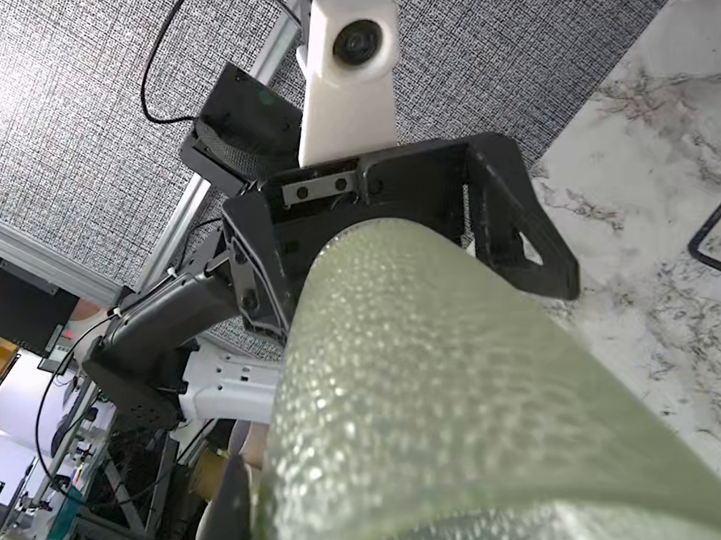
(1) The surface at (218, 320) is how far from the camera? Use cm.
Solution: approximately 43.0 cm
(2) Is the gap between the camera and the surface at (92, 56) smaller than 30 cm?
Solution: no
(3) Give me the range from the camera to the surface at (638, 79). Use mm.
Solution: approximately 634 mm
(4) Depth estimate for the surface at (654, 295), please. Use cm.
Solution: approximately 51.0 cm
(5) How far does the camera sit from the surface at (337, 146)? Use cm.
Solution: approximately 23.6 cm
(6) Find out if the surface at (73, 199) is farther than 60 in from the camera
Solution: no
